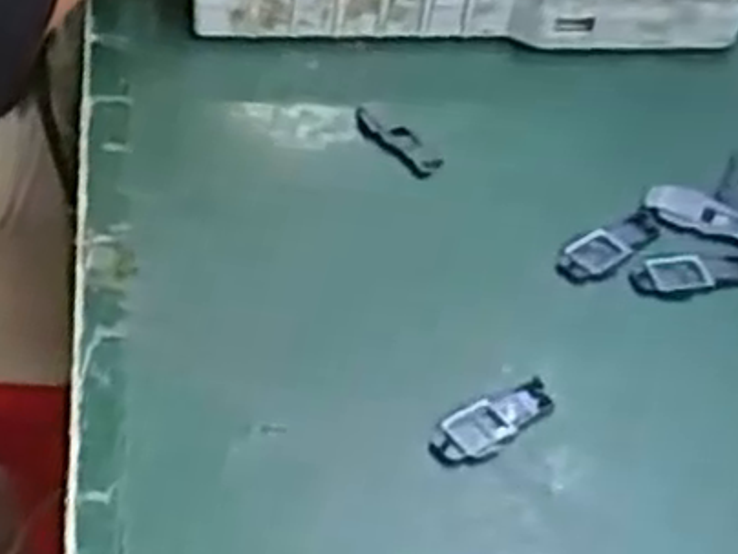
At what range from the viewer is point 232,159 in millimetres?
455

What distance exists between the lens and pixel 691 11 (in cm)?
51.1

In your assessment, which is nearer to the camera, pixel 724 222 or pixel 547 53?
pixel 724 222

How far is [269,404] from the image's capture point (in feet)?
1.266

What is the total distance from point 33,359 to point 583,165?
34.5cm

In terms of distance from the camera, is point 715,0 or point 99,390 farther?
point 715,0

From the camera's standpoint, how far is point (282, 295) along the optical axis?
1.364ft

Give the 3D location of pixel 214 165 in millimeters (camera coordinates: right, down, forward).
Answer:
(-51, -37, 452)

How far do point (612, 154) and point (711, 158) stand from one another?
33 mm

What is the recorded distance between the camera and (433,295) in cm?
42.0

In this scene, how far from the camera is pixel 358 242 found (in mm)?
436

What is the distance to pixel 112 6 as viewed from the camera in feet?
1.634

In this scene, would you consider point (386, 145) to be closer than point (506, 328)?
No

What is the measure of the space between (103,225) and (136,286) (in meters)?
0.027

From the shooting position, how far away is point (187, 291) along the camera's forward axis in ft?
1.358

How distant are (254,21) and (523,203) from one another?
123 millimetres

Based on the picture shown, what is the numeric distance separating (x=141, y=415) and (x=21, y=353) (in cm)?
33.2

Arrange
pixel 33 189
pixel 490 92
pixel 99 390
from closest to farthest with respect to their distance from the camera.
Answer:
pixel 99 390 → pixel 490 92 → pixel 33 189

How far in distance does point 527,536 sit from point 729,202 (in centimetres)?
15.1

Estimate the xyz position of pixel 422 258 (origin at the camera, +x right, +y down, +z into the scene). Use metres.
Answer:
(0.017, -0.006, 0.432)

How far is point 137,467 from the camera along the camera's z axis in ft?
1.199

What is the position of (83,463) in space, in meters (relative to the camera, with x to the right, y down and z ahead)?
(-0.077, 0.051, 0.364)

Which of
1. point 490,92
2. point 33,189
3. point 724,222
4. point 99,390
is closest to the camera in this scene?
point 99,390
